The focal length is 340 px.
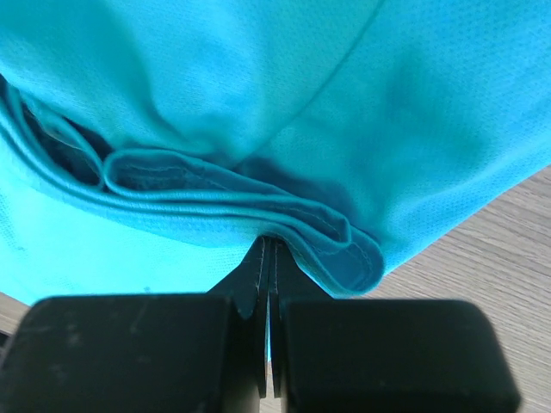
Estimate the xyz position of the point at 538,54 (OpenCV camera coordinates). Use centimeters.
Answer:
(7.0, -4.0, 8.9)

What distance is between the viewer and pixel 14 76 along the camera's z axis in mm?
115

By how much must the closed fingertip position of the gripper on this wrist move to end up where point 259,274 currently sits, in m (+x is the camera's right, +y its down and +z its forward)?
(-0.002, 0.003, -0.047)

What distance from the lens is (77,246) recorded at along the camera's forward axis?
0.180m

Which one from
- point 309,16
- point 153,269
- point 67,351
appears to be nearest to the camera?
point 67,351

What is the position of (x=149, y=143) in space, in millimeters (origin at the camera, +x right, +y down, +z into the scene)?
(-48, -24, 127)

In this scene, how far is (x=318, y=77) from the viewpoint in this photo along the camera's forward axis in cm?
10.4

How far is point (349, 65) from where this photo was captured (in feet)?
0.334

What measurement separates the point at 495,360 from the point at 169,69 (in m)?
0.115

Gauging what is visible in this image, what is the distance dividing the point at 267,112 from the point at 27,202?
13.8cm

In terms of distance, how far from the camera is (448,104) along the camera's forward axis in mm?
101

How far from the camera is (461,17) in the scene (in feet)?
0.287

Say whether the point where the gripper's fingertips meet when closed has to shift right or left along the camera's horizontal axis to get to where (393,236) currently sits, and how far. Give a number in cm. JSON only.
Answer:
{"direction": "right", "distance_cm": 4.8}

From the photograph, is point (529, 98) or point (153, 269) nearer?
point (529, 98)

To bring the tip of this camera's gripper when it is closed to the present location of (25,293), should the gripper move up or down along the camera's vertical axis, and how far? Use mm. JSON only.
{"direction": "down", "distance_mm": 43}

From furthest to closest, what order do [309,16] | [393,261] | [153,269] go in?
[153,269] > [393,261] > [309,16]

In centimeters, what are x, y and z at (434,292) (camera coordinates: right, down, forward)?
(7.6, 4.2, 16.2)

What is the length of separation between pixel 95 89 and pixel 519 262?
181 millimetres

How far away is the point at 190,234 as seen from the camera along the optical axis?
141 millimetres

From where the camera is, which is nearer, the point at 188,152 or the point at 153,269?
the point at 188,152

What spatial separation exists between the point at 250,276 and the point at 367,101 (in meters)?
0.066

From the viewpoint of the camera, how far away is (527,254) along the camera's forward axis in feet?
0.457

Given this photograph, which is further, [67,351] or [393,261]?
[393,261]

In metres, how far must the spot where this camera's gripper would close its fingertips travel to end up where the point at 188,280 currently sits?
0.052

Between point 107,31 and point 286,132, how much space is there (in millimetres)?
66

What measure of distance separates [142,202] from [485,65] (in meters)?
0.126

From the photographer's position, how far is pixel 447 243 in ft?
0.478
